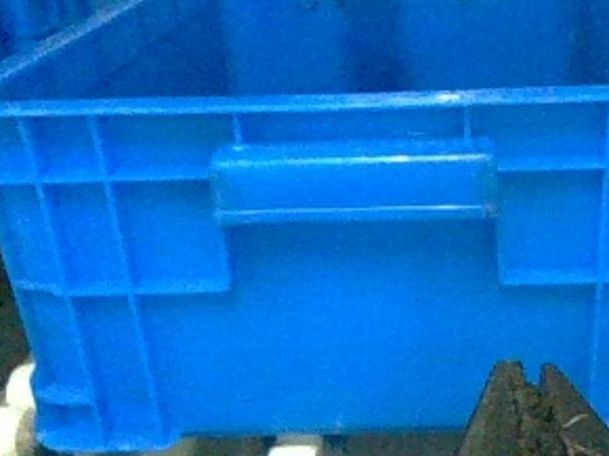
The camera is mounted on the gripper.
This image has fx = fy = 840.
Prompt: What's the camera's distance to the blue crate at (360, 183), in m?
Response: 0.300 m

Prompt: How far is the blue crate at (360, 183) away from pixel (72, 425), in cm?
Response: 18.1 cm

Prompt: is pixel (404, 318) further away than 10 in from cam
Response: yes

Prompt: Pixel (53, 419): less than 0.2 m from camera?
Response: no

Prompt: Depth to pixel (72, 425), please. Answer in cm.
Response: 38.9 cm

